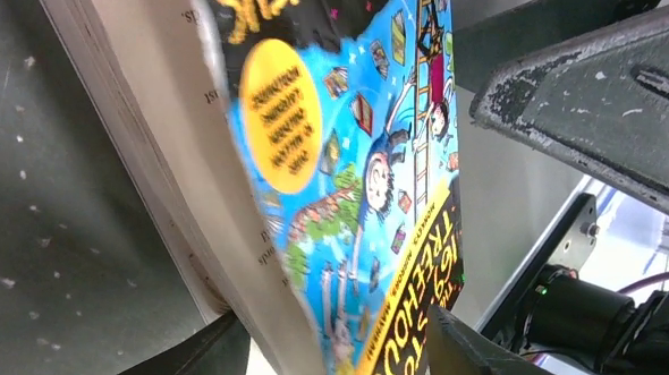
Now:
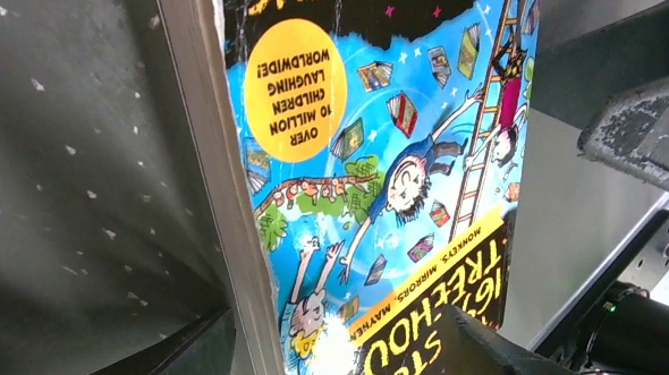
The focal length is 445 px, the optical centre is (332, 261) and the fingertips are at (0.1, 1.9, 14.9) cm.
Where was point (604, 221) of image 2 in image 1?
[530, 209]
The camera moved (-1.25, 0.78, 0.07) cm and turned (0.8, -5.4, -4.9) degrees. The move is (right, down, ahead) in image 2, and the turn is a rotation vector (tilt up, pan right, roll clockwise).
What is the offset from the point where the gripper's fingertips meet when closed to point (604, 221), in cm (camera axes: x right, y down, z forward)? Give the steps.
In image 1: (530, 209)
Lens distortion: small, but the parallax is too slight for a reliable depth
Estimated depth ≈ 29.3 cm
Right of the camera ≈ 18.2 cm
Down from the camera ≈ -2.7 cm
From the fingertips = (right, down, depth) - fingertips = (18.2, -2.7, 29.3) - (0.1, 1.9, 14.9) = (18.1, -4.6, 14.4) cm
Would closing now pinch that exact spot? no
